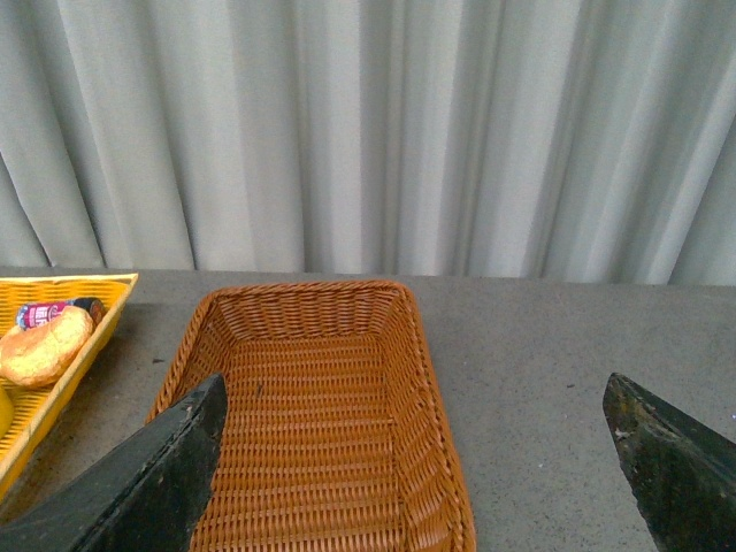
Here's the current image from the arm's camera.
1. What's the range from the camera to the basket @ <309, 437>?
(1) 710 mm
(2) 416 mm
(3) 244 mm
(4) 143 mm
2
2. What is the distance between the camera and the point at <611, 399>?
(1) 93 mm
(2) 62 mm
1
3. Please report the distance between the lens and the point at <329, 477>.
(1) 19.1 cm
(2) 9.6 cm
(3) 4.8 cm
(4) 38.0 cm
4
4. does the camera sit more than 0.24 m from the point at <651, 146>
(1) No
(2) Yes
2
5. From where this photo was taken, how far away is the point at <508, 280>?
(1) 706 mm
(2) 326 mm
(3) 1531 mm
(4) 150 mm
1
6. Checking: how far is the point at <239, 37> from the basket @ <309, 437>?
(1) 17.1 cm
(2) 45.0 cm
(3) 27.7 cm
2
